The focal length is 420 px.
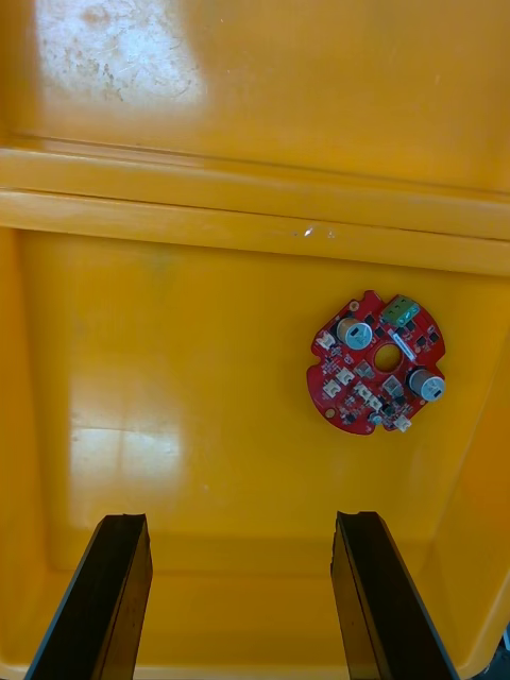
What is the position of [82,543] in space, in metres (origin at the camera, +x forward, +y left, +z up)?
(0.312, 0.123, -0.162)

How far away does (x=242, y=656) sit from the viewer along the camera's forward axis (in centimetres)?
27.9

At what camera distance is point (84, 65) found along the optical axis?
201 millimetres

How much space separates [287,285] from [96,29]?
0.520ft

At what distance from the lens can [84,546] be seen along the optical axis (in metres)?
0.314

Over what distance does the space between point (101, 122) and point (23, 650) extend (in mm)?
329

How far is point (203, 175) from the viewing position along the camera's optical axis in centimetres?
16.3

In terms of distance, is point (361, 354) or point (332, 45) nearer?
point (332, 45)

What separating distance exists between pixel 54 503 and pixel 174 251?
0.673 feet

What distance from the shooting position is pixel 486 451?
28.2 centimetres

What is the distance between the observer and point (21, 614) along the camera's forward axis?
0.917 ft

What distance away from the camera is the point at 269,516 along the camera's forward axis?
0.311 m

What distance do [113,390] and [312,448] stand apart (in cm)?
14.0

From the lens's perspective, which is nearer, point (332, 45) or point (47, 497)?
point (332, 45)

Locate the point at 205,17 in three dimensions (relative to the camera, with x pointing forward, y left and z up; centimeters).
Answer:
(19.7, 1.9, 14.9)

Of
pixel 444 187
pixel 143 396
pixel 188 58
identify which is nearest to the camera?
pixel 188 58

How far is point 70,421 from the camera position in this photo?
0.273m

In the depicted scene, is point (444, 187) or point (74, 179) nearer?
point (74, 179)

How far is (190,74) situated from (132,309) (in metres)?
0.128

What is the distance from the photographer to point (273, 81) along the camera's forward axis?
0.682 ft

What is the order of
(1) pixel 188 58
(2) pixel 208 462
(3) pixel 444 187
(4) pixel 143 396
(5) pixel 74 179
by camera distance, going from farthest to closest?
(2) pixel 208 462 → (4) pixel 143 396 → (3) pixel 444 187 → (1) pixel 188 58 → (5) pixel 74 179

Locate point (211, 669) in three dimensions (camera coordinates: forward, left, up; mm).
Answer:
(272, 22, -224)

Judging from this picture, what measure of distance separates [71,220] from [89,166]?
0.023 meters
